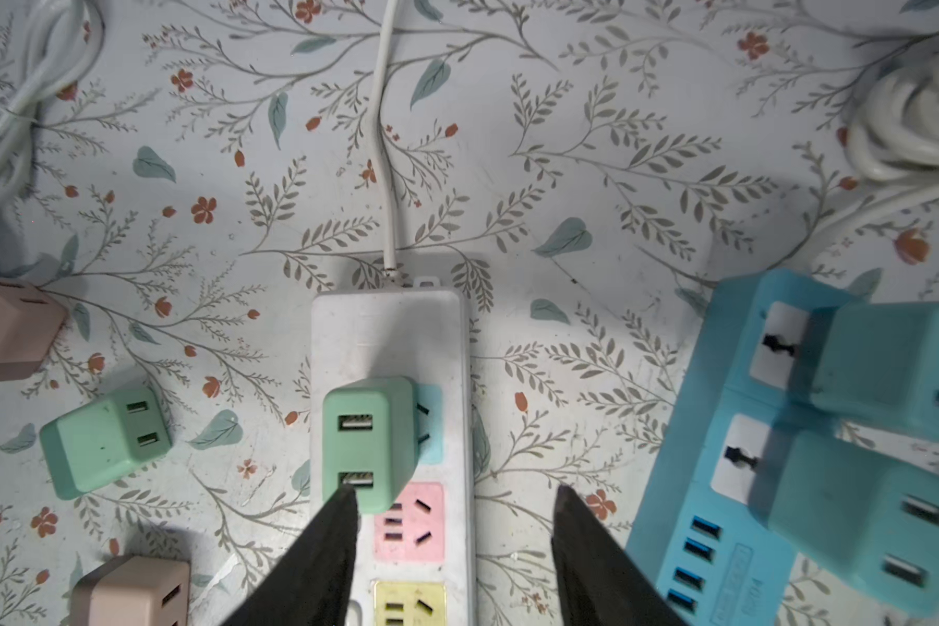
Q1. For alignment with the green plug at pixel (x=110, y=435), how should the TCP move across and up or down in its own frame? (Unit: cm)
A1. The gripper should go 18.0 centimetres to the left and 5.4 centimetres down.

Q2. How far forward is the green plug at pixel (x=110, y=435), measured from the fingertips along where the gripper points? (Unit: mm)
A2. Looks like 76 millimetres.

